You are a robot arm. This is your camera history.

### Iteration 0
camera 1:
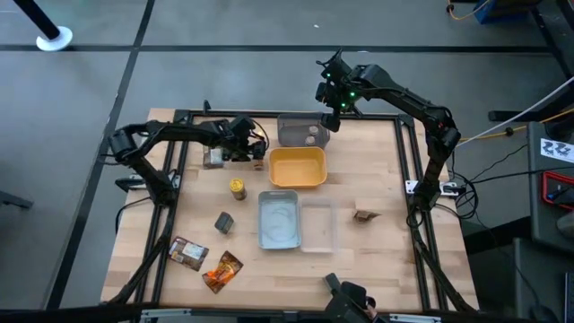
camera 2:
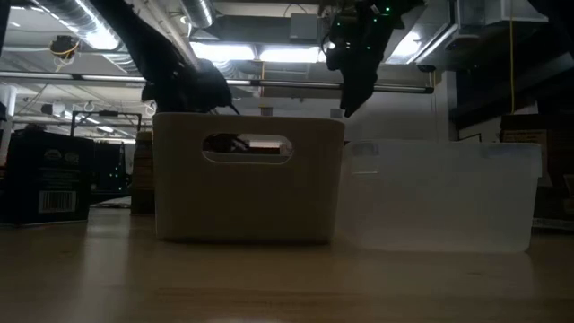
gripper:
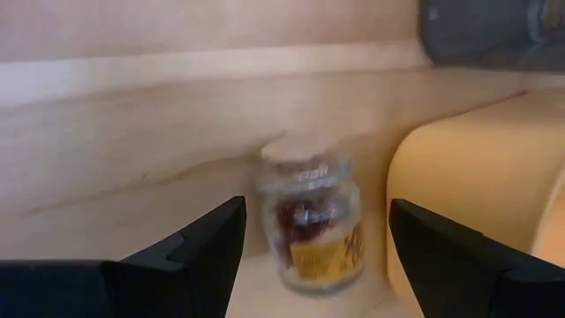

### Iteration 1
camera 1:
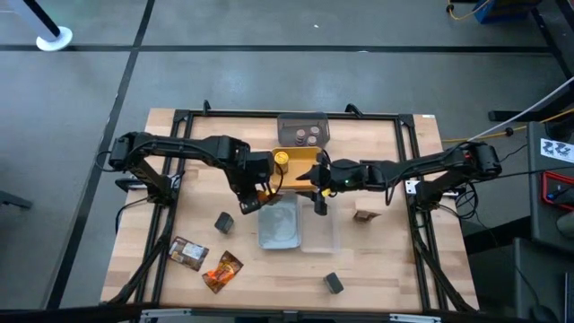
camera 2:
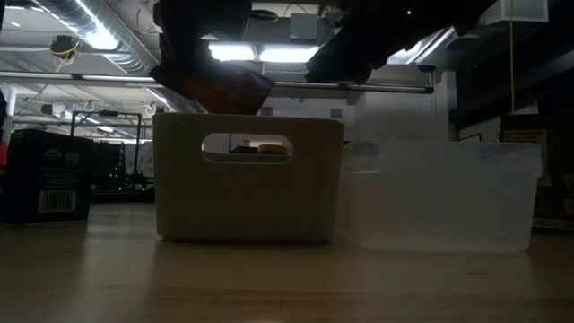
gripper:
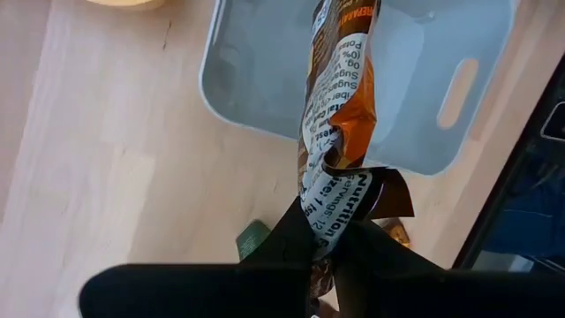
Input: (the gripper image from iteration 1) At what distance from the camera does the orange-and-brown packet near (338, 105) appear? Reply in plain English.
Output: The z-distance from the camera to the orange-and-brown packet near (338, 105) is 0.076 m.
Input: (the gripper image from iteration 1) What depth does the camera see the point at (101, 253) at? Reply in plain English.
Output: Along the camera's viewing axis, the point at (101, 253) is 0.249 m out.
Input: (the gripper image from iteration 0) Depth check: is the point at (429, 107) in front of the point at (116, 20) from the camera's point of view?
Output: No.
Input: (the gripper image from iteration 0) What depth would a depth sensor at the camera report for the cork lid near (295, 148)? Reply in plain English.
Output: From where the picture was taken, the cork lid near (295, 148) is about 0.112 m away.
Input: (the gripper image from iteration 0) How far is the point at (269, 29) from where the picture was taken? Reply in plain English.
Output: The photo places the point at (269, 29) at a depth of 0.114 m.
